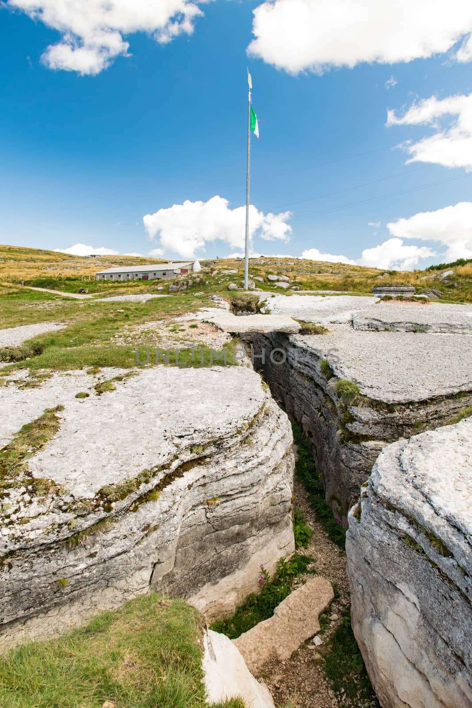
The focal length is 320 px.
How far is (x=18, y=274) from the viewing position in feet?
236

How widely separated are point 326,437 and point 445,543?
5.91m

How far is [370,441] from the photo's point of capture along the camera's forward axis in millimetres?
8055

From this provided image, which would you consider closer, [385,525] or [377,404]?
[385,525]

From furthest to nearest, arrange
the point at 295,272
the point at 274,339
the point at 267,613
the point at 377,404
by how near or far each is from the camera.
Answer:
the point at 295,272
the point at 274,339
the point at 377,404
the point at 267,613

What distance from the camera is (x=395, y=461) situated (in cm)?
579

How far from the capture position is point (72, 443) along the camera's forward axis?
20.3 ft

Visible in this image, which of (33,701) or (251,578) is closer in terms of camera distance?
(33,701)

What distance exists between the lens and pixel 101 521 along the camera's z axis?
16.1 feet

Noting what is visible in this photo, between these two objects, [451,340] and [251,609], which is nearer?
[251,609]

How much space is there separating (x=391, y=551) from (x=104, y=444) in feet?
17.0

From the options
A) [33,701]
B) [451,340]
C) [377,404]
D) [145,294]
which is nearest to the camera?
[33,701]

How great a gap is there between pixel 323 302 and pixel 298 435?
1244cm

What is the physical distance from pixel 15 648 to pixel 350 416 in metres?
7.46

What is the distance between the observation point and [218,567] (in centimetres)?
647

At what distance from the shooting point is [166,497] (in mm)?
5594

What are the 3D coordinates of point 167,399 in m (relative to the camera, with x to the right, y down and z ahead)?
(-1.74, 1.15, 8.22)

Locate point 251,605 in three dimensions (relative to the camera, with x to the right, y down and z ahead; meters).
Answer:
(0.34, 5.39, 6.94)

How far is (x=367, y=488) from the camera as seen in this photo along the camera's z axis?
5.84 meters

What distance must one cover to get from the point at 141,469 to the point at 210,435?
1609 millimetres

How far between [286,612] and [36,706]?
5.14m

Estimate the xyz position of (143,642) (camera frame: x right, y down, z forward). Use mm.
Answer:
(-1133, 3539, 3965)

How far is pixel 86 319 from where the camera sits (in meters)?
19.1
